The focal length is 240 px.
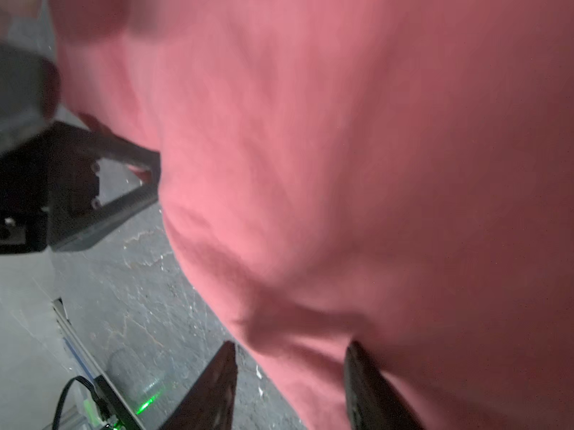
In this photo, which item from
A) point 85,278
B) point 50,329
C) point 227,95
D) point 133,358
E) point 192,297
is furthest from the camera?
point 50,329

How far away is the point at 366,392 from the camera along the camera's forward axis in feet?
0.224

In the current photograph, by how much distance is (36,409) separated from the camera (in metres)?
0.535

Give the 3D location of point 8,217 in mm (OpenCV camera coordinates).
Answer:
(-140, 1, 124)

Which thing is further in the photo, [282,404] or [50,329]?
[50,329]

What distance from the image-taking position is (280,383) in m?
0.113

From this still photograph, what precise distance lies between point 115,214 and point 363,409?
0.137 m

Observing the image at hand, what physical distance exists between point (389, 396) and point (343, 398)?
0.043 metres

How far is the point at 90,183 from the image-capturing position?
140mm

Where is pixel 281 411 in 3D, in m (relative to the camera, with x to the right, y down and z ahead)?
(-0.003, 0.107, 0.140)

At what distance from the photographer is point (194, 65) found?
0.219 feet

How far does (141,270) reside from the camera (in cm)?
20.8

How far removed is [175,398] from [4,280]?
46.0 cm

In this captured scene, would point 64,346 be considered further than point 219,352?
Yes

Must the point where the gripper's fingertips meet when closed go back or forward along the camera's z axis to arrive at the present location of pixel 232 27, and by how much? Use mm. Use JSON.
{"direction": "back", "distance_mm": 36}

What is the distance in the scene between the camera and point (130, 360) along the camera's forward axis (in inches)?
11.32

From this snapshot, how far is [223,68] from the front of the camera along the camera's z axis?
63mm

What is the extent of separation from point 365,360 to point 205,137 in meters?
0.084

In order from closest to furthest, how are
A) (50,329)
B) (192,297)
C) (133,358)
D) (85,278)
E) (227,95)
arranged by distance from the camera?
1. (227,95)
2. (192,297)
3. (133,358)
4. (85,278)
5. (50,329)

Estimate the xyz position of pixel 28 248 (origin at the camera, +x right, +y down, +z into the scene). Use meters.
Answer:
(-0.136, 0.016, 0.129)

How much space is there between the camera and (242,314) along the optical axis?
0.343 ft

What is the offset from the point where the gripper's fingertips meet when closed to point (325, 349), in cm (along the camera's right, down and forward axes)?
(1.4, -0.1, 0.0)

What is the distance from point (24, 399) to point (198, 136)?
2.576 feet

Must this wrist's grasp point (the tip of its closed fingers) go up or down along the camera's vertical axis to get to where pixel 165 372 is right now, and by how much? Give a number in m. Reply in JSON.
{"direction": "down", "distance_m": 0.090}

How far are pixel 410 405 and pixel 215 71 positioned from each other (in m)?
0.118

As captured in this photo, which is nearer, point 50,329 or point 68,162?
point 68,162

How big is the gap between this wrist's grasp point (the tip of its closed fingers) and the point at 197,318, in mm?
102
